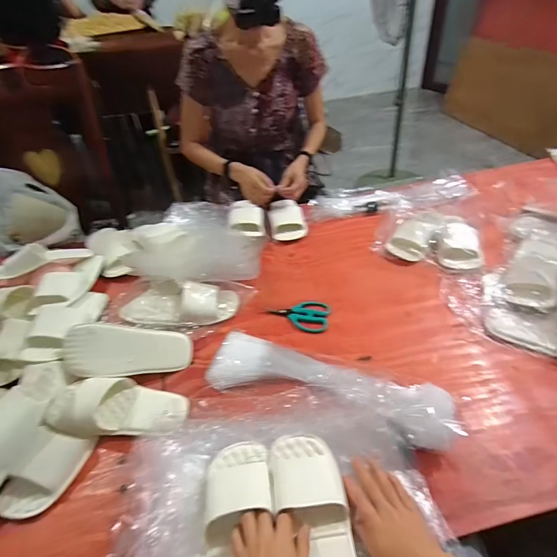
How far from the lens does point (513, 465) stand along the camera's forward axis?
54.0 centimetres

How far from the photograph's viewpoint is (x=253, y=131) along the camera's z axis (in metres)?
1.114

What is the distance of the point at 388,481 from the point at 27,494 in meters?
0.541

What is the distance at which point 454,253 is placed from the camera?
0.849 metres

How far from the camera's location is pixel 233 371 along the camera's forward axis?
0.659 metres

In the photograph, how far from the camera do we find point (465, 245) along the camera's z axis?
2.782 ft

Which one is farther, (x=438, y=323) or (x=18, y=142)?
(x=18, y=142)

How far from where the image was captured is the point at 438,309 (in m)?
0.756

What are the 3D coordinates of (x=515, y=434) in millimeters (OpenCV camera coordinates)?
(378, 249, 569)

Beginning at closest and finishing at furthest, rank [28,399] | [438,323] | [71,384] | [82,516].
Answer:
[82,516], [28,399], [71,384], [438,323]

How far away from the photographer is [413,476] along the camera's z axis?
52.3cm

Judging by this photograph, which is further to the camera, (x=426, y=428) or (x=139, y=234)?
(x=139, y=234)

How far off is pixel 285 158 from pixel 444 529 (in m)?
1.050

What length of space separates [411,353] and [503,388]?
6.23 inches

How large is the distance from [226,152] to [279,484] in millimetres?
1000

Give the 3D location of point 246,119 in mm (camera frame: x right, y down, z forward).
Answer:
(-96, -486, 1087)

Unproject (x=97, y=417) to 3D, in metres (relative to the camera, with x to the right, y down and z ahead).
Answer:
(-0.315, 0.244, 0.622)

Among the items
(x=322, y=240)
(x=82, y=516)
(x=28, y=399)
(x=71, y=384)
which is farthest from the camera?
(x=322, y=240)

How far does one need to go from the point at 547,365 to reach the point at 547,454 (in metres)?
0.174

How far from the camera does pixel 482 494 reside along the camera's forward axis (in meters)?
0.514

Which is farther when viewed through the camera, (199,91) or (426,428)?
(199,91)

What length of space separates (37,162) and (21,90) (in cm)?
20.9

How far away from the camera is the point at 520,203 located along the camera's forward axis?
1.008 meters
